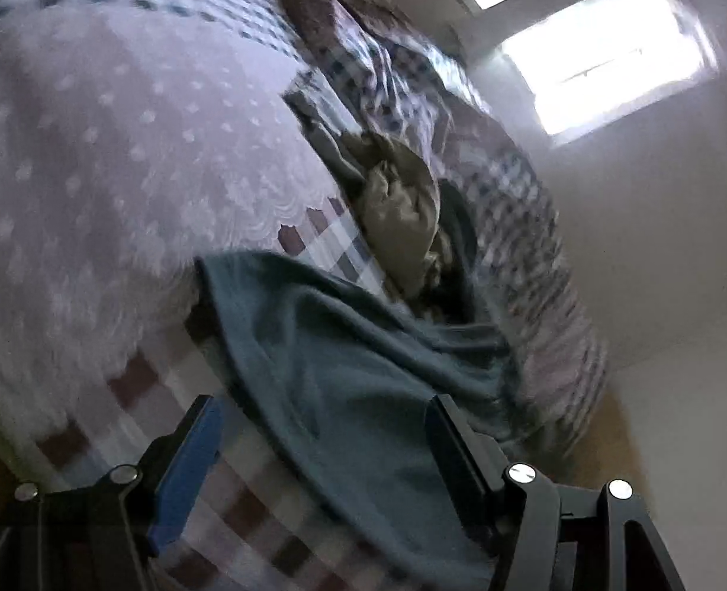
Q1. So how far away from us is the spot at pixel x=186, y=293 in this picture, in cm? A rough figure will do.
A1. 17

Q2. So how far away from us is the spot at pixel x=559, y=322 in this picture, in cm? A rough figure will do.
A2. 114

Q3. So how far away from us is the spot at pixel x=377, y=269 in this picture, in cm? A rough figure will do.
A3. 36

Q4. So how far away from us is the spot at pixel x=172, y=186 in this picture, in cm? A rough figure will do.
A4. 18

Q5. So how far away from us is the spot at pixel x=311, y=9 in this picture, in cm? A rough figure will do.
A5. 62

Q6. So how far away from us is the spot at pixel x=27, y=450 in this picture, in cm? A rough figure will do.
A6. 9

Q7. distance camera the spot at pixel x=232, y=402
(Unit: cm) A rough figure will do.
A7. 17

